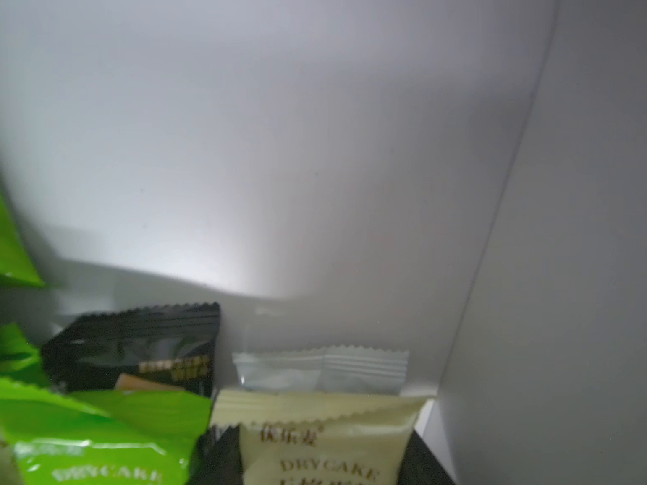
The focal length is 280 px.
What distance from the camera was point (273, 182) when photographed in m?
0.073

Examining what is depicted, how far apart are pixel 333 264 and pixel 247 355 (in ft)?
0.136

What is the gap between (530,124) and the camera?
0.233 ft

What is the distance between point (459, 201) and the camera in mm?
76

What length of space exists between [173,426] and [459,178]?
9.7 cm

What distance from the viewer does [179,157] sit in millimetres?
70

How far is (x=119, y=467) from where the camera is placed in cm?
6.8

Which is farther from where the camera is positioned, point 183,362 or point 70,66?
point 183,362

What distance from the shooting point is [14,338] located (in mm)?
79

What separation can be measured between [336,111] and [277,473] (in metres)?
0.083

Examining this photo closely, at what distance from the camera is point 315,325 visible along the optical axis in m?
0.089

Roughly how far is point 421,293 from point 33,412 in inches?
4.22

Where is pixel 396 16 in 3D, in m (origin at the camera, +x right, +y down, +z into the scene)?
(0.016, -0.045, 0.062)

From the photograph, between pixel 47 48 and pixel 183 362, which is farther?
pixel 183 362

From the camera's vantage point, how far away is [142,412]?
7.4 centimetres

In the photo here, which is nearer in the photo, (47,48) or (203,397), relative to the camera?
(47,48)

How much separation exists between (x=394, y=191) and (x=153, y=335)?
80 mm

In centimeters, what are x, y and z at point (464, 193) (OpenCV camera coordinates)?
(3.7, -1.2, 7.5)

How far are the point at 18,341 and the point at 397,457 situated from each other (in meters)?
0.109

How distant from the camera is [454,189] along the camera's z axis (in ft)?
0.246

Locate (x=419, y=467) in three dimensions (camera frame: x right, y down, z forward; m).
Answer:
(0.023, 0.051, 0.066)
